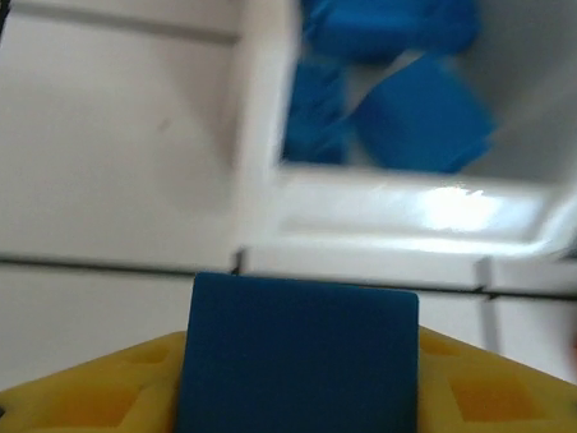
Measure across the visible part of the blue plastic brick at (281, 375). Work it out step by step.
Real size ≈ 3.0 cm
Opposite edges: (182, 373), (416, 378)
Size in pixels = √((416 - 182)² + (378 - 373)²) = 234 px
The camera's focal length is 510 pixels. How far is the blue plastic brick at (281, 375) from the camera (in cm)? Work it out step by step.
Distance from the camera = focal length × real size / size in pixels = 510 × 3.0 / 234 = 6.5 cm
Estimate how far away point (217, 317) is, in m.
0.068
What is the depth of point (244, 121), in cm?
13.4
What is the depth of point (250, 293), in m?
0.069
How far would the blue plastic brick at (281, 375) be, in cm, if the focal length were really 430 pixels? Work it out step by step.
Distance from the camera = focal length × real size / size in pixels = 430 × 3.0 / 234 = 5.5 cm
